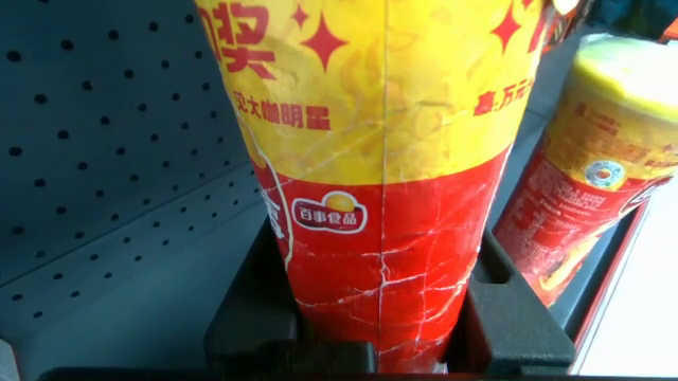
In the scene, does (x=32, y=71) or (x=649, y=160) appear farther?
(x=32, y=71)

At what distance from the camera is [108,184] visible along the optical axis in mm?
248

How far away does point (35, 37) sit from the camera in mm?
183

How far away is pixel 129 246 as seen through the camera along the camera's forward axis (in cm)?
28.2

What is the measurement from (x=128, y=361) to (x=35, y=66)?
0.661 ft

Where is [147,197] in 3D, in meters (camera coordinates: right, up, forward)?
(-0.153, -0.002, 0.275)

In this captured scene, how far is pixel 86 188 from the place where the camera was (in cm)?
23.8

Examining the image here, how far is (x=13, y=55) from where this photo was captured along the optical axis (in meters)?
0.183

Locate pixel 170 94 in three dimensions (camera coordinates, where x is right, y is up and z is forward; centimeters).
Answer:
(-12.3, 7.3, 24.9)

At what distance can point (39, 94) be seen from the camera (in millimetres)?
198

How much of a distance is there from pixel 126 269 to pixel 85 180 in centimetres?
9.0

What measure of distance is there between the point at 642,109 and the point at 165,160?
290mm

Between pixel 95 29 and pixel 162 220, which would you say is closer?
pixel 95 29

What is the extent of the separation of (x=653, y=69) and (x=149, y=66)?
0.906ft

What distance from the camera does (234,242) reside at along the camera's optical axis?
33.2cm

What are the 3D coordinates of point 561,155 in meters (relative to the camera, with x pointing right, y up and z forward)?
(0.109, 0.020, 0.168)

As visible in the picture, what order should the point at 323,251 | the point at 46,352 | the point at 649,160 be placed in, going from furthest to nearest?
the point at 46,352
the point at 649,160
the point at 323,251

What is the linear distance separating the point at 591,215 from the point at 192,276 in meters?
0.293

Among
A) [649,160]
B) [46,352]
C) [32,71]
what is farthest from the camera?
[46,352]

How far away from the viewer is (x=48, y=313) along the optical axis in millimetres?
257

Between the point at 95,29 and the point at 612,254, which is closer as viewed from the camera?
the point at 95,29

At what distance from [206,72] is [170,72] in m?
0.027

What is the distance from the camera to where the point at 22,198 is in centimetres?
21.4
